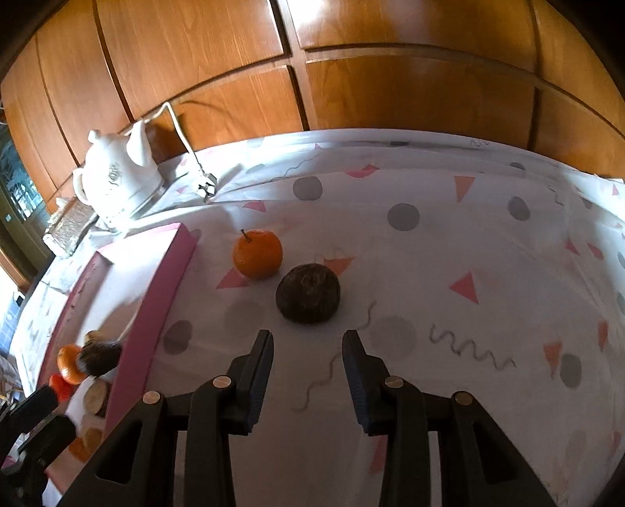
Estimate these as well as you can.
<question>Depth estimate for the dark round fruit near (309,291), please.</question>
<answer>6.0 in</answer>
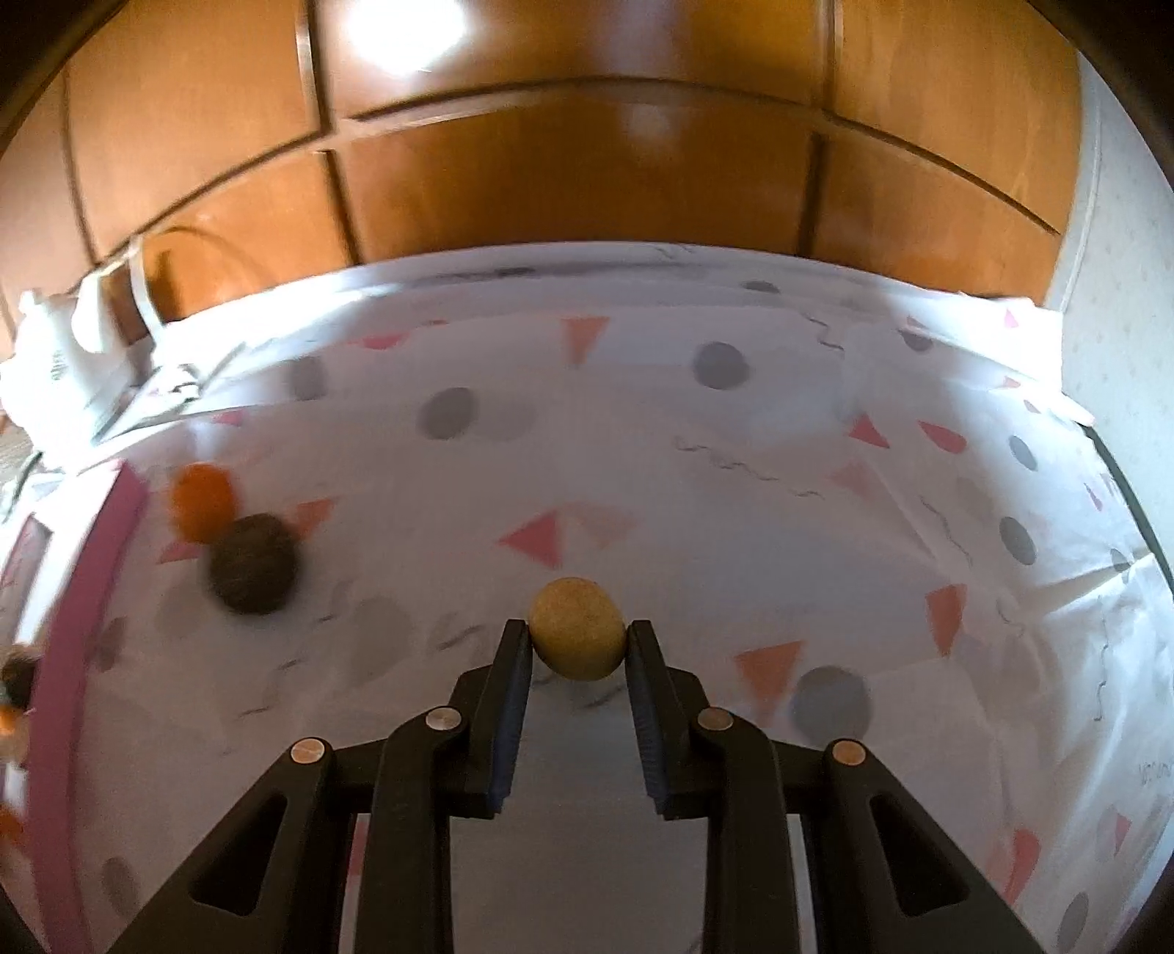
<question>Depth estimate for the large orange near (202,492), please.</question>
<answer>5.8 in</answer>
